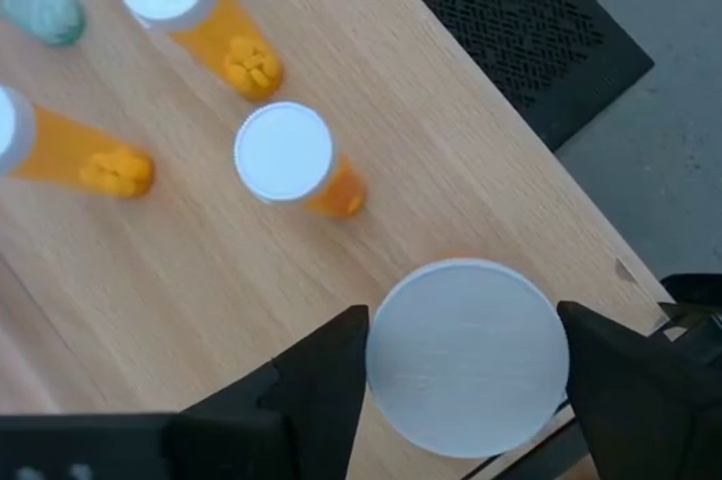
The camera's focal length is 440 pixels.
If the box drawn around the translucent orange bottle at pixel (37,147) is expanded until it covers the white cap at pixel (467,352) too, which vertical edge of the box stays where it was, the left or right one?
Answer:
left
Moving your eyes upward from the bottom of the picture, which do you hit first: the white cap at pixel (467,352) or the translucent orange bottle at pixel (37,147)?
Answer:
the white cap
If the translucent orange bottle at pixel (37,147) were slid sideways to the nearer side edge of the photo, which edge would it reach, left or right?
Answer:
left
